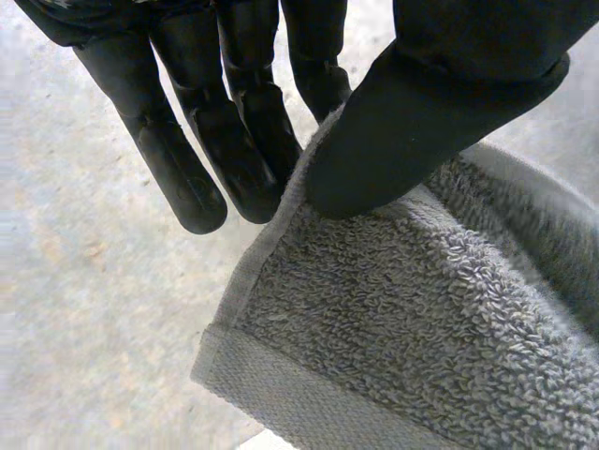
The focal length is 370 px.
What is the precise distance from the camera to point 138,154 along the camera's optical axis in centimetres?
63.9

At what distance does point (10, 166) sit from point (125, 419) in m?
0.440

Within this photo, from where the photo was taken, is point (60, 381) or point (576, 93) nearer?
point (60, 381)

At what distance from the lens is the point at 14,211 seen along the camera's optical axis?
564mm

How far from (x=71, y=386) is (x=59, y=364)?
40 millimetres

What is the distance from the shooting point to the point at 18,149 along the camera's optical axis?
0.575m

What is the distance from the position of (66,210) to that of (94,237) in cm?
6.0

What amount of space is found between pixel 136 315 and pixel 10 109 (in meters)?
0.383

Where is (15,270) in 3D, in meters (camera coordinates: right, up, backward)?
(-0.435, -0.065, -0.556)

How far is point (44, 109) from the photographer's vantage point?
0.593 metres

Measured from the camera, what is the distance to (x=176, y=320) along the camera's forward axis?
63.2cm

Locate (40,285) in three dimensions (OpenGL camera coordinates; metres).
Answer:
(-0.403, -0.089, -0.566)

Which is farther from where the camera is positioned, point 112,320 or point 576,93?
point 576,93

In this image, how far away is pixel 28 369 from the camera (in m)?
0.548

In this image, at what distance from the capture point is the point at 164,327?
0.623 meters

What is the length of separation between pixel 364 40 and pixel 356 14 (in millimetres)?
58

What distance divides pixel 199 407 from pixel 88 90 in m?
0.575

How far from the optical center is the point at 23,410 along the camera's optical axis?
541 millimetres

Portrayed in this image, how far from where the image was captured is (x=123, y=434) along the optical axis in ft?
1.915

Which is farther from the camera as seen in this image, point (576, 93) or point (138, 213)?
point (576, 93)

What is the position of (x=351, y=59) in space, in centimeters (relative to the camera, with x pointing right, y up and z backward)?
(11.5, 38.1, -82.8)
